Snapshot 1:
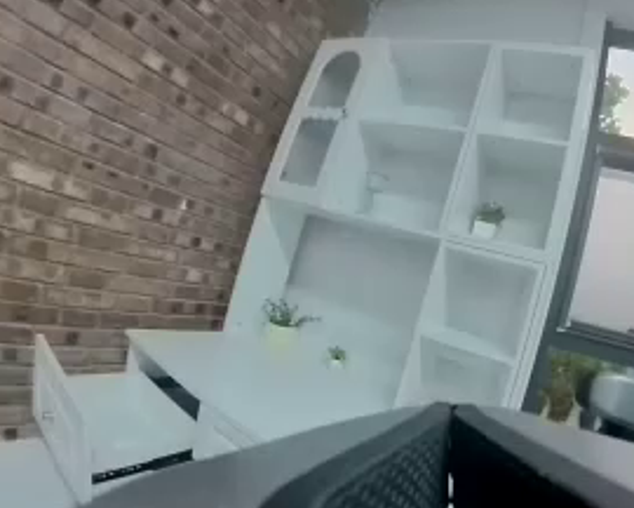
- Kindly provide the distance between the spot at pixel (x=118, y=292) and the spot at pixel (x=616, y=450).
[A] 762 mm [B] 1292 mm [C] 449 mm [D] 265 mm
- B
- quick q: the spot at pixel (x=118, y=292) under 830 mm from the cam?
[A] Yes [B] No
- B
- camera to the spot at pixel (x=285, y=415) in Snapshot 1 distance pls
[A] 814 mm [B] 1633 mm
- A
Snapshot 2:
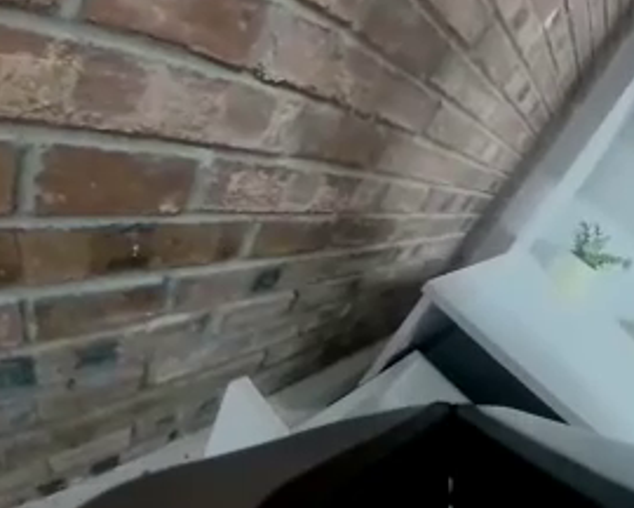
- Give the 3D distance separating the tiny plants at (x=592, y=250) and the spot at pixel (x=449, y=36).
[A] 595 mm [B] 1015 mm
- A
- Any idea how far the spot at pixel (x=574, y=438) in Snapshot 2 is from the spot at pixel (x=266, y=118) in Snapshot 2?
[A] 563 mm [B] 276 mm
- B
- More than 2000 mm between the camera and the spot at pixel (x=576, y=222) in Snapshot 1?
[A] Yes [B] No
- B
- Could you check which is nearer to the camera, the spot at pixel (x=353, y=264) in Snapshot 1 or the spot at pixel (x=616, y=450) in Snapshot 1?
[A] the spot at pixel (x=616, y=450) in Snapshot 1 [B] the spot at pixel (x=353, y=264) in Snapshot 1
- A
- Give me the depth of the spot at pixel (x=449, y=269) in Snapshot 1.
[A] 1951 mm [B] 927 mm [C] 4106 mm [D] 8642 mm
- B
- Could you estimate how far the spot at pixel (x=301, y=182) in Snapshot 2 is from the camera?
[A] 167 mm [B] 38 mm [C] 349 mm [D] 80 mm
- C
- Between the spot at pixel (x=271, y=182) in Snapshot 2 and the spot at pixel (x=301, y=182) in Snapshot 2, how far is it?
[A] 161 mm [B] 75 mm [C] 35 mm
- C
